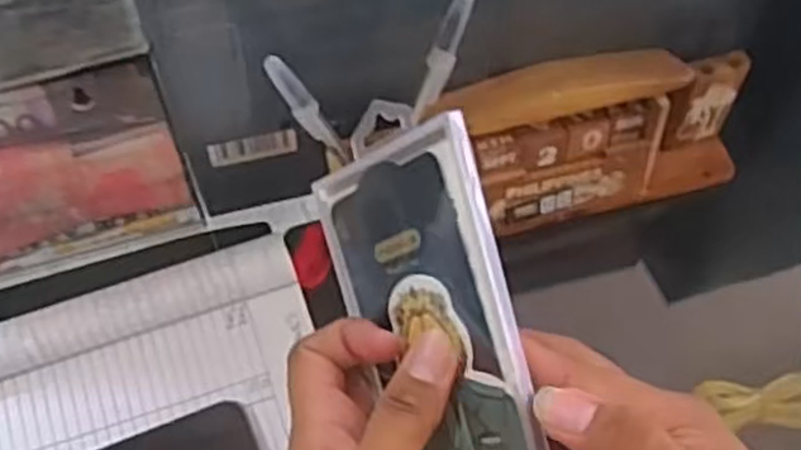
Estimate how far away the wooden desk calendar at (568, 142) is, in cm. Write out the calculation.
Endpoints: (470, 136), (749, 70)
Physical span ≈ 16.0 cm
Span in the image = sqrt((749 - 470)^2 + (136 - 70)^2) = 287 px
Focal length ≈ 870 px
Distance = focal length * physical span / span in the image = 870 * 16.0 / 287 = 48.5 cm
